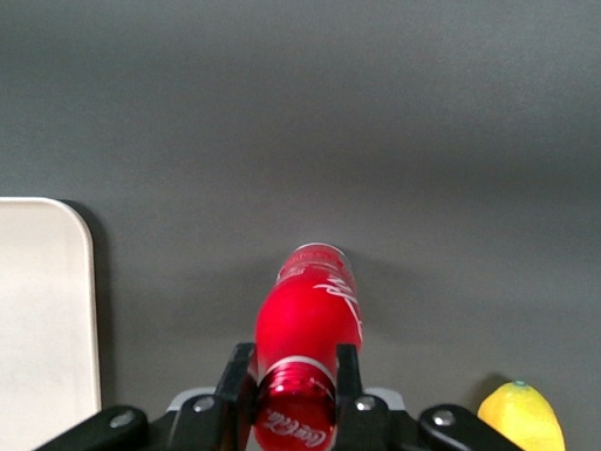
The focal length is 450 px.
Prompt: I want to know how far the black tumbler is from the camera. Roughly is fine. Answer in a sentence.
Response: I don't see any black tumbler in this image.

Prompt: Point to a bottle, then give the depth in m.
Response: <307, 336>, 0.17 m

